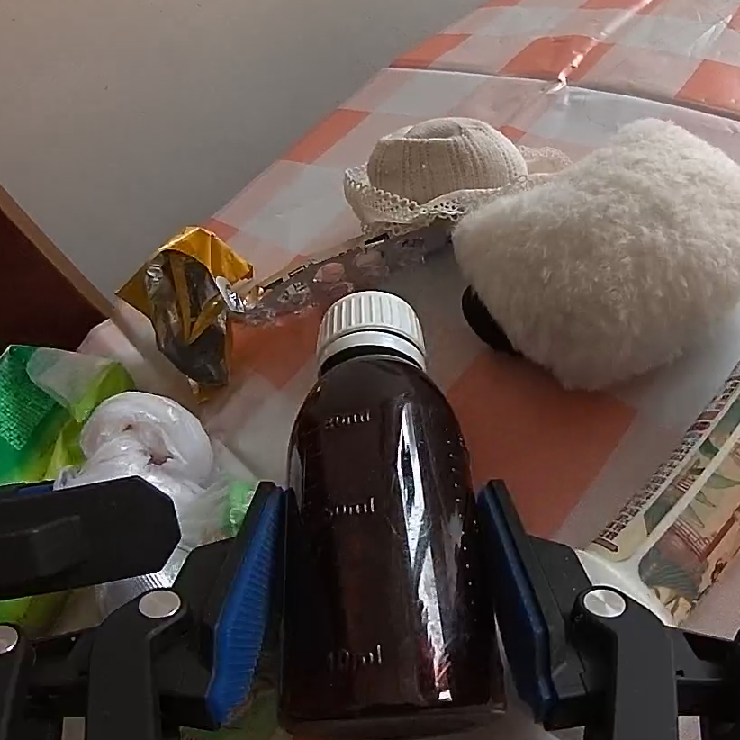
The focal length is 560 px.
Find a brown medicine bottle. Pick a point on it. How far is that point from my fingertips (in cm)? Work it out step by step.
Where the fingertips would meet: at (383, 517), depth ≈ 12.9 cm
Brown medicine bottle: at (387, 624), depth ≈ 8.5 cm
Forward = object depth − fingertip depth = 8.5 − 12.9 = -4.4 cm
Right of the fingertips ≈ 0.0 cm
Down from the fingertips ≈ 0.6 cm
Straight-line distance = √(forward² + right² + down²) = √((-4.4)² + 0.0² + 0.6²) = 4.4 cm
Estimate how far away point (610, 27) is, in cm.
28.4
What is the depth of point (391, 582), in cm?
9.0
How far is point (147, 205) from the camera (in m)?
0.47
